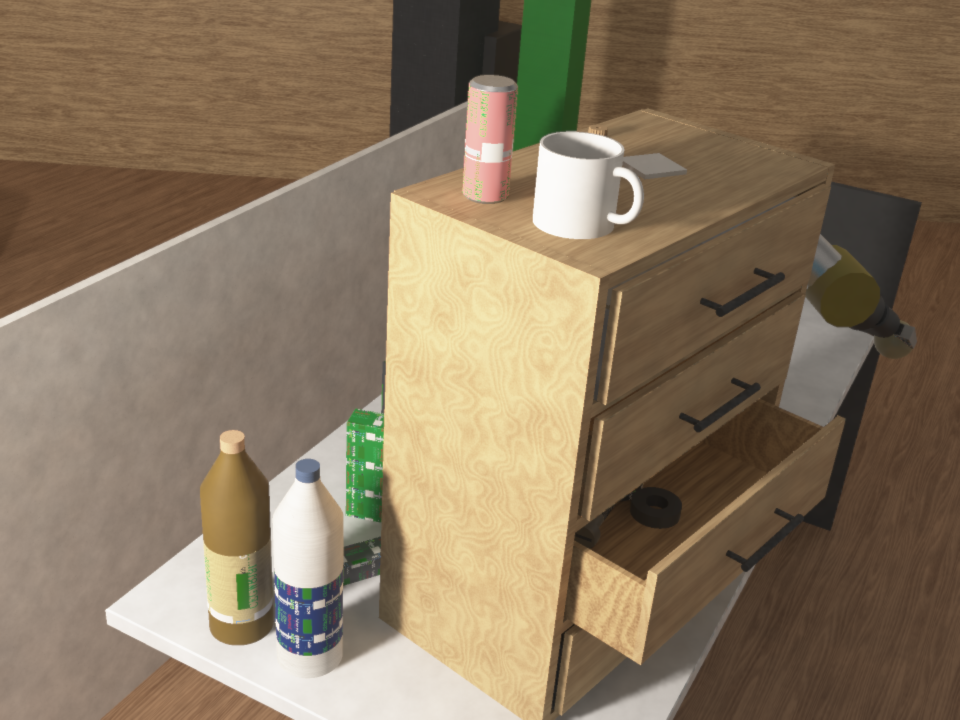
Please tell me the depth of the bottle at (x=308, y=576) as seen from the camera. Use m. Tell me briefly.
It's roughly 1.41 m from the lens.

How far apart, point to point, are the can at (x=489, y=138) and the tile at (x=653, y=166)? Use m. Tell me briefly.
Approximately 0.27 m.

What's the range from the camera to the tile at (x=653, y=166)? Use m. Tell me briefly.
Estimated at 1.40 m.

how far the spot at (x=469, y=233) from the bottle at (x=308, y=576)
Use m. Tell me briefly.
I get 0.49 m.

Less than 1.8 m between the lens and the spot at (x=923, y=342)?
no

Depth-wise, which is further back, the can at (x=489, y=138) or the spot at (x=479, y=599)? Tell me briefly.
The spot at (x=479, y=599) is farther.

